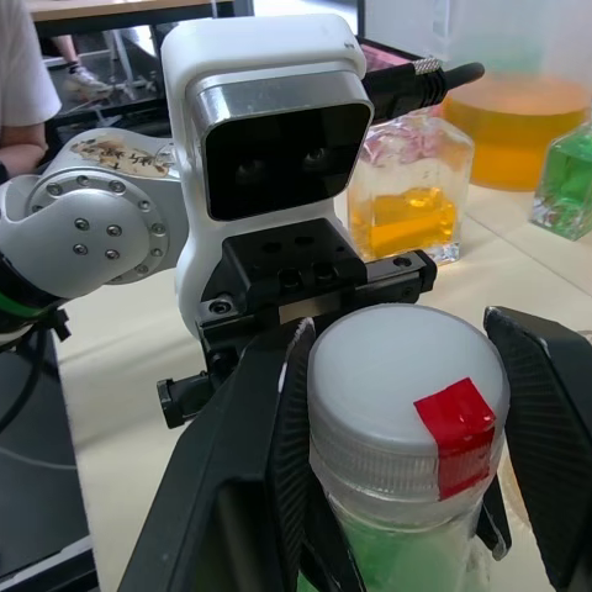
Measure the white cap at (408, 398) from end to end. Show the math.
Physical span ~ 4.0 cm
Edge pixels: (408, 305), (408, 522)
Span in the image = 522 - 305 = 217 px
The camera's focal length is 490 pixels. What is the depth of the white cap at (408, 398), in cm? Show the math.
Distance from the camera = focal length * physical span / span in the image = 490 * 4.0 / 217 = 9.0 cm
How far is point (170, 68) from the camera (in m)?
0.105
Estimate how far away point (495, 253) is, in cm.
45.9
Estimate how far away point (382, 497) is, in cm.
7.9
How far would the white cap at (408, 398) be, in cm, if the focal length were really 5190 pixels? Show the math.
Distance from the camera = focal length * physical span / span in the image = 5190 * 4.0 / 217 = 95.7 cm
